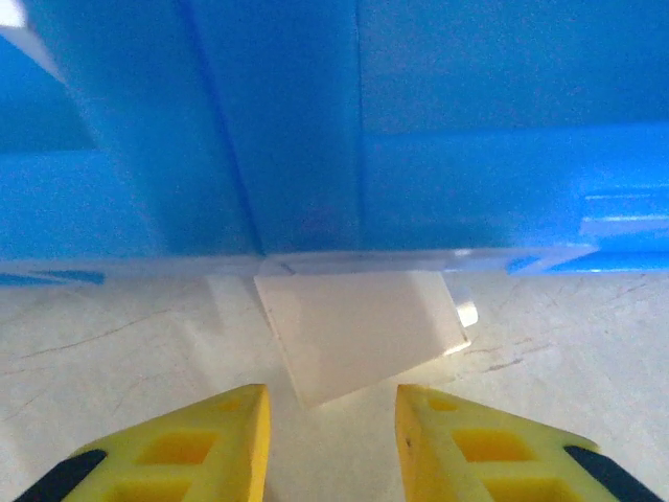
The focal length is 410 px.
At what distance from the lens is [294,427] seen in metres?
0.10

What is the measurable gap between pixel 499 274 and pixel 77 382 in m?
0.11

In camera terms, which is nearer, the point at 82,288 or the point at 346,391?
the point at 346,391

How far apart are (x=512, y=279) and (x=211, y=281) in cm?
7.6

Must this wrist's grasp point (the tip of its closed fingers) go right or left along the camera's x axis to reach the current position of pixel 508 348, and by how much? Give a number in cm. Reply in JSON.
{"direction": "right", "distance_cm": 4.3}

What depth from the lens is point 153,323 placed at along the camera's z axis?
107mm

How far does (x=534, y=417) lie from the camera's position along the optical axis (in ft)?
0.31

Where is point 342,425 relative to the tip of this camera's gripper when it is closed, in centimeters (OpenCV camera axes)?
(0.3, 0.7, 0.6)

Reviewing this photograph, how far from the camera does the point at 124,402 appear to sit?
104mm

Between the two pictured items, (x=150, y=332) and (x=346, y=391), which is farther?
(x=150, y=332)

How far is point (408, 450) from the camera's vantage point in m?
0.08

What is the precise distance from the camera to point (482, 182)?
1.89 inches

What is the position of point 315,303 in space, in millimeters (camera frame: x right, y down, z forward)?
(-3, 11, 86)

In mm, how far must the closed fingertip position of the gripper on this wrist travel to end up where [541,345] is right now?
52

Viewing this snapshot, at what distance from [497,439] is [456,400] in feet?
0.04

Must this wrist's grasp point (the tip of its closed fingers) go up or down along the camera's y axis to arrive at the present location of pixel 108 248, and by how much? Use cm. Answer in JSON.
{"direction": "up", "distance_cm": 3.6}

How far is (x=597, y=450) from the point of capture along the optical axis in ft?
0.21

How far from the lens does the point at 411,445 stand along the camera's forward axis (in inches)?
3.07

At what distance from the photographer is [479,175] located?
0.05 metres

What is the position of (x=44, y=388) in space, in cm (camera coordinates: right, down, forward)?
(-7.4, 3.6, 10.6)

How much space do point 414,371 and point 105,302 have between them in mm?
82

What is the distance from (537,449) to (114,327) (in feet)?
0.33

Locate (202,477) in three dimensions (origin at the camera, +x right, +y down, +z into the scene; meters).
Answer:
(-0.018, 0.031, 0.056)
